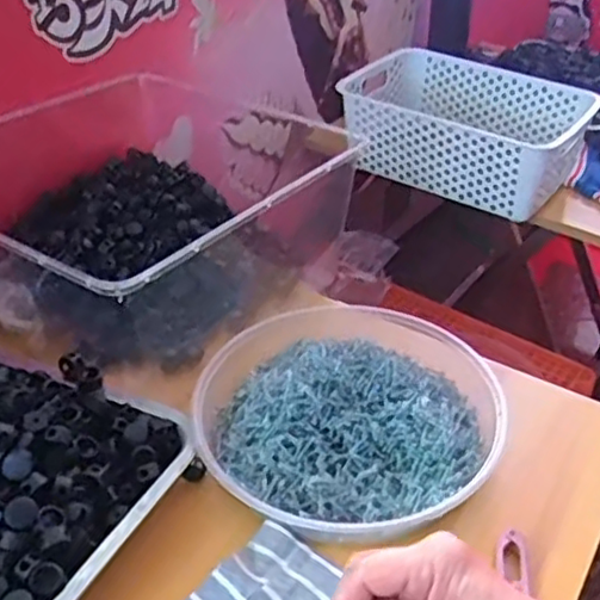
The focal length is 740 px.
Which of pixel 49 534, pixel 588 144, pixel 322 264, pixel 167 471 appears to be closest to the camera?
pixel 49 534

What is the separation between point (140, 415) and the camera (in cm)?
53.3

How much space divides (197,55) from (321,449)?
538 mm

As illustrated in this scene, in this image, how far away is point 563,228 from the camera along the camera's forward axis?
2.947ft

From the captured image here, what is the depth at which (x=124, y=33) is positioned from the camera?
772mm

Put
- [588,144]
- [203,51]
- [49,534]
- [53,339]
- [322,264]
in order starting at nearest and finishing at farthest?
[49,534] → [53,339] → [322,264] → [203,51] → [588,144]

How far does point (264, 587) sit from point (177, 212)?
1.288 feet

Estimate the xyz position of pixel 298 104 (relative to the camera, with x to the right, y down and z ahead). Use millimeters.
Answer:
(0, -280, 1071)

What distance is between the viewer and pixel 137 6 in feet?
2.547

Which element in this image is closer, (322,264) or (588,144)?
(322,264)

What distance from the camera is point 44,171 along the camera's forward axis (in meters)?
0.765

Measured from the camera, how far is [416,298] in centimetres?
109.6

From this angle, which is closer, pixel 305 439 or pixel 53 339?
pixel 305 439

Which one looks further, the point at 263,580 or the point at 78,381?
the point at 78,381

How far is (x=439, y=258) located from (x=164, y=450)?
1286 millimetres

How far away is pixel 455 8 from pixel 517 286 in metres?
0.706

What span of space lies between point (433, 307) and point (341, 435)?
0.603 meters

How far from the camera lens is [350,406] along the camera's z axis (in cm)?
53.1

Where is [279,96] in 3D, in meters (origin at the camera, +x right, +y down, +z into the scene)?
(-0.026, -0.281, 1.031)

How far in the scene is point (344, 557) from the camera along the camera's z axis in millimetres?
485

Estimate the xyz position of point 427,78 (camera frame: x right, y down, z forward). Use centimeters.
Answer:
(18.8, -32.5, 107.4)

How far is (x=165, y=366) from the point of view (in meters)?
0.608

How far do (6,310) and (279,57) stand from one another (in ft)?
1.765
